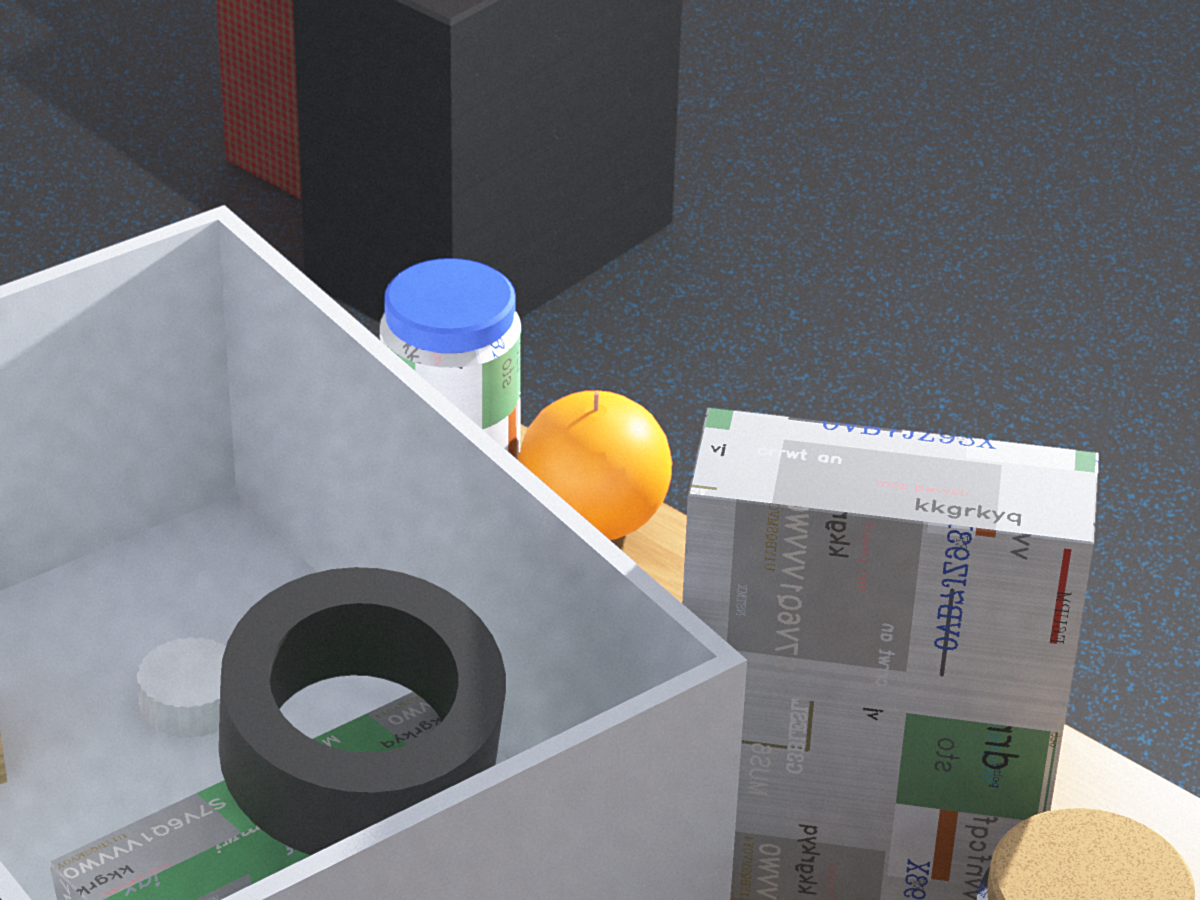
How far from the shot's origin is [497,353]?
145.1 centimetres

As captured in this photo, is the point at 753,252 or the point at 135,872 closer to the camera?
the point at 135,872

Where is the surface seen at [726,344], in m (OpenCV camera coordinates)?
(0.120, -0.100, 2.838)

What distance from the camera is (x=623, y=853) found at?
47.13 inches

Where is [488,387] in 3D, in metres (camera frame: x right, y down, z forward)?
(-0.055, -0.031, 1.458)

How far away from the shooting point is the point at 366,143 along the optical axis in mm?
2737

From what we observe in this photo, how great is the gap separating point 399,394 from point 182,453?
198mm

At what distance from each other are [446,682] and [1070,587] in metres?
0.26

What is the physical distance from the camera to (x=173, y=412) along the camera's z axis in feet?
4.82

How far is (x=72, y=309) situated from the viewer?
4.579 ft

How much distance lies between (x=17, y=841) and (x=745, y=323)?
162.0cm

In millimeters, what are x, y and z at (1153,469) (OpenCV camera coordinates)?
(501, 18, 2700)

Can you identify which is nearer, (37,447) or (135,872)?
(135,872)

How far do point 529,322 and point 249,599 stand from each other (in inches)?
55.85

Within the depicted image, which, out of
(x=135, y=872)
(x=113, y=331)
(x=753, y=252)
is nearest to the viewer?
(x=135, y=872)

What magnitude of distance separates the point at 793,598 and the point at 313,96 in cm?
164.1

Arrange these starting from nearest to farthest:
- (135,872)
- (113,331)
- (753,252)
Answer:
(135,872) → (113,331) → (753,252)

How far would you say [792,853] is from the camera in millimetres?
1288

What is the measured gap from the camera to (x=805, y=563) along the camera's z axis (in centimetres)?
118.9

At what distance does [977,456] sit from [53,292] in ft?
1.48

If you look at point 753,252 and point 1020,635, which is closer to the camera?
point 1020,635

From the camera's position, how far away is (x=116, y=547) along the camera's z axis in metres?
1.49

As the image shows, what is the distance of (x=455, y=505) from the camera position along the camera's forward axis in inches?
52.12
